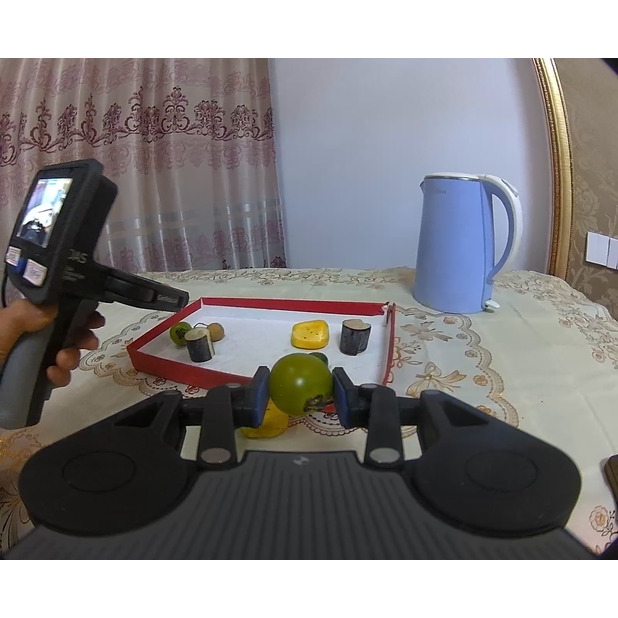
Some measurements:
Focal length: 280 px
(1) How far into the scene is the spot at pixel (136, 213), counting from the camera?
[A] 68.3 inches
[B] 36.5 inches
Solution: [B] 36.5 inches
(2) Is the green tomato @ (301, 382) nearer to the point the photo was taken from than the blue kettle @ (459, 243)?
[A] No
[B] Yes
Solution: [B] Yes
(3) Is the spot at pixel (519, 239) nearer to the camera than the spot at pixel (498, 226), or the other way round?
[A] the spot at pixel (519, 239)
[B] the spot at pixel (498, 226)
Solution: [A] the spot at pixel (519, 239)
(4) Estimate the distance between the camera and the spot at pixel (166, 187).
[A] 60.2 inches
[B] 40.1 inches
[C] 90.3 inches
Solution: [B] 40.1 inches
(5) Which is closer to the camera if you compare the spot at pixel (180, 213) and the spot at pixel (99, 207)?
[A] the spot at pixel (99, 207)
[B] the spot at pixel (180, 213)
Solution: [A] the spot at pixel (99, 207)
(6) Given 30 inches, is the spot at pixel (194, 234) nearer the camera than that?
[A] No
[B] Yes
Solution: [A] No
